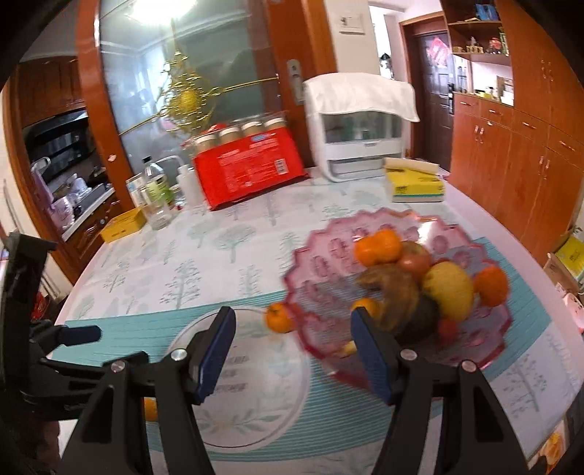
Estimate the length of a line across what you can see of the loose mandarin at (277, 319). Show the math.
Physical span ≈ 3.9 cm
Edges: (272, 303), (283, 333)
Apparent span = √((283 − 272)² + (333 − 303)²) = 32 px
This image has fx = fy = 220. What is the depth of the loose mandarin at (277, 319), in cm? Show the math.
Depth = focal length × physical span ÷ apparent span = 220 × 3.9 ÷ 32 = 26.8 cm
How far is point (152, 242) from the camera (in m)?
0.517
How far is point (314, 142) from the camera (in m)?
0.567
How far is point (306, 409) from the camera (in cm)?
19.2
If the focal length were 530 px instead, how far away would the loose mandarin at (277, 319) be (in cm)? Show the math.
Depth = focal length × physical span ÷ apparent span = 530 × 3.9 ÷ 32 = 64.6 cm
